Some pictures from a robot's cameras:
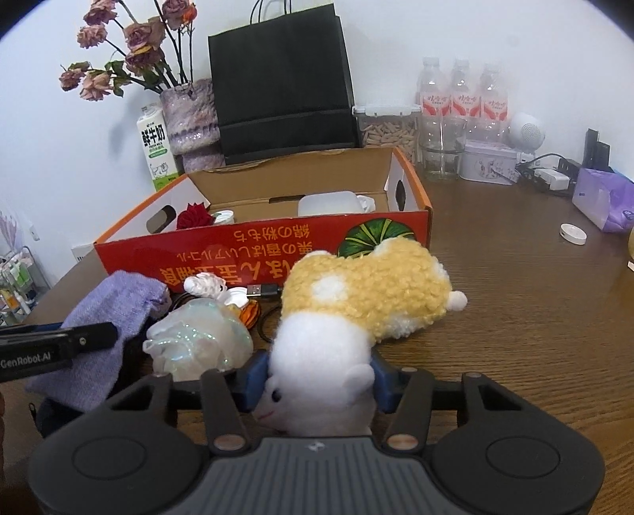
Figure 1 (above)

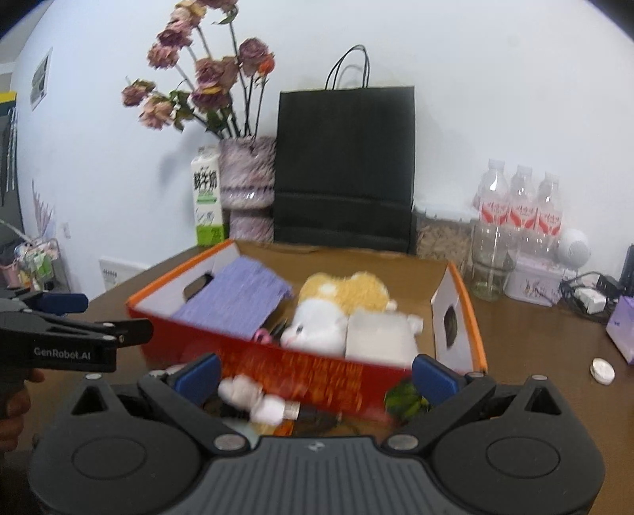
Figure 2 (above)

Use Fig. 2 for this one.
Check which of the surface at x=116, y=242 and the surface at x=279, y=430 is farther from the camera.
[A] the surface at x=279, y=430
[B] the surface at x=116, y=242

B

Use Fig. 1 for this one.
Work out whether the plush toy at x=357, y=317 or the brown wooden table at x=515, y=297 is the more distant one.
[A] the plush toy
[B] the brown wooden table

B

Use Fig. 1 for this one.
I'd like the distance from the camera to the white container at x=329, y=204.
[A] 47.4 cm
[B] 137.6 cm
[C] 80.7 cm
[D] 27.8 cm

D

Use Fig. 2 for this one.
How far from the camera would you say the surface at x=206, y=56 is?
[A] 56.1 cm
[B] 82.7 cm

A

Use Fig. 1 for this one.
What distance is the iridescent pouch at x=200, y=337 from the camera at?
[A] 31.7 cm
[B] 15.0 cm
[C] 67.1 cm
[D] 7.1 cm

B

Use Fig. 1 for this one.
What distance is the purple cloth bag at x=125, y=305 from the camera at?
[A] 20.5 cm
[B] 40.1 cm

A

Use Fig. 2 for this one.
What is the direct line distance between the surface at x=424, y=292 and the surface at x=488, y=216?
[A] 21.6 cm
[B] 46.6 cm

A

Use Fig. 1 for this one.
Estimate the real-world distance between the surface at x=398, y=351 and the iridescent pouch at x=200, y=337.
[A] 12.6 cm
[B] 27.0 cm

A

